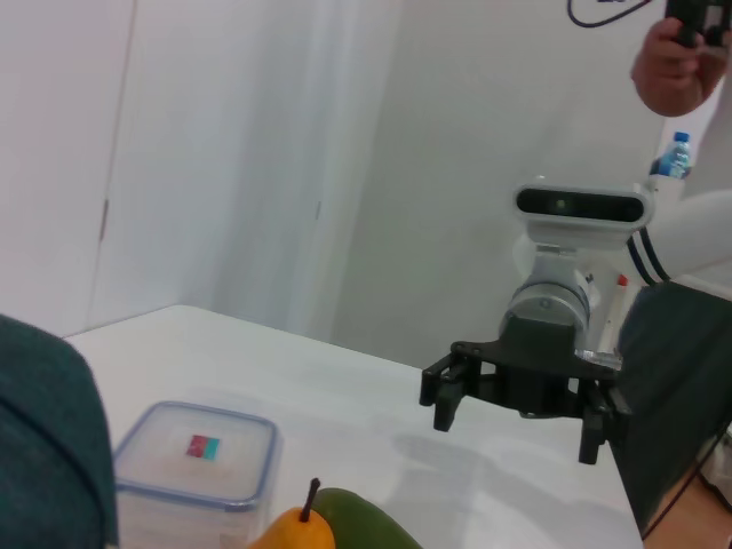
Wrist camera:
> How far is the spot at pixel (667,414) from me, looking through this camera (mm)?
about 1264 mm
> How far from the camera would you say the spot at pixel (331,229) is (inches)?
about 59.2 in
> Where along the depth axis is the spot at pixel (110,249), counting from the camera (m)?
about 0.746 m
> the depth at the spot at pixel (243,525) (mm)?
about 417 mm
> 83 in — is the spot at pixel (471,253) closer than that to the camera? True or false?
true
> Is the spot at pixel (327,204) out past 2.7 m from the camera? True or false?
false
